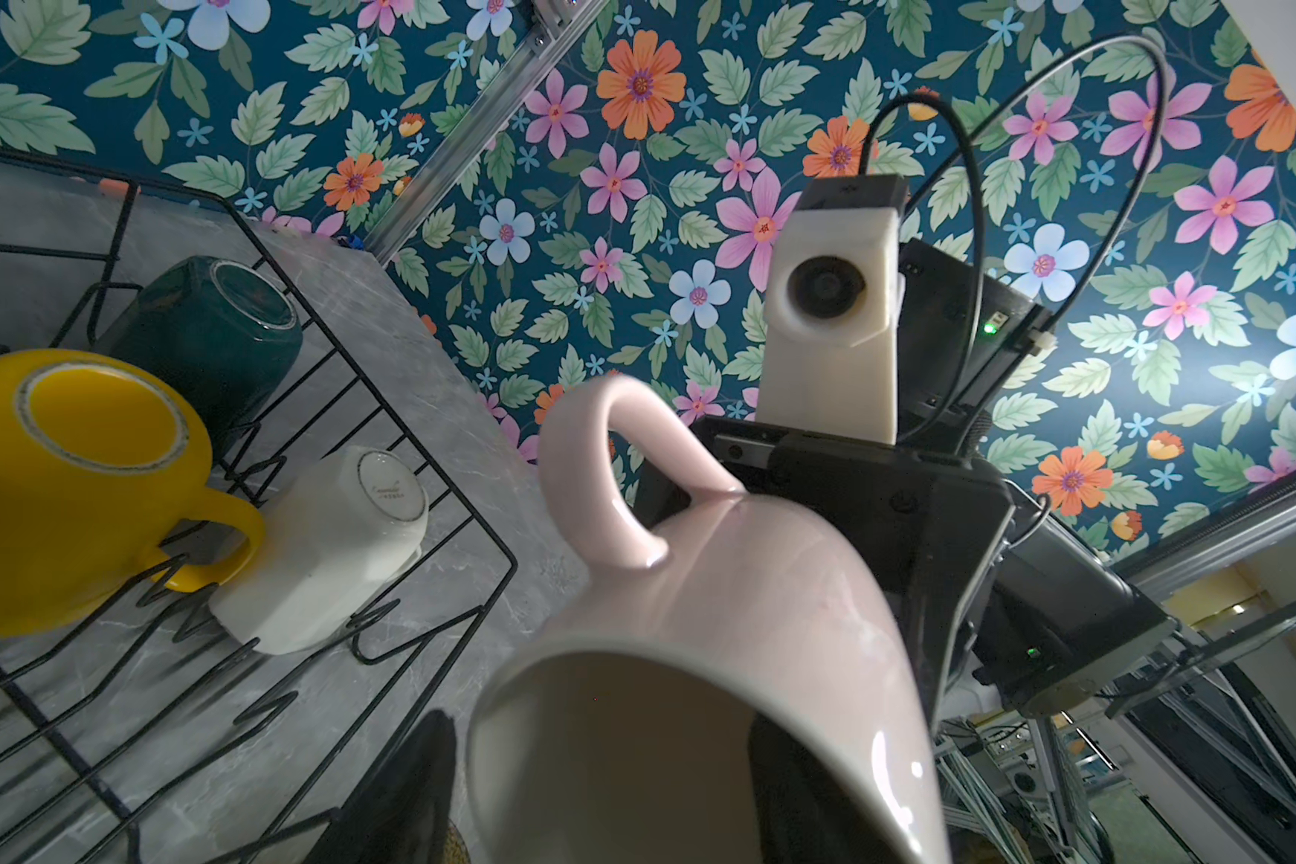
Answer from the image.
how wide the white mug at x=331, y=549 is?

7.6 cm

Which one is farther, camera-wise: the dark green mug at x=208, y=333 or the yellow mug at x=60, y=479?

The dark green mug

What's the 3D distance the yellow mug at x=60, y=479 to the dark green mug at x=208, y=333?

10.5 cm

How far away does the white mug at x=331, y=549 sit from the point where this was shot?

26.5 cm

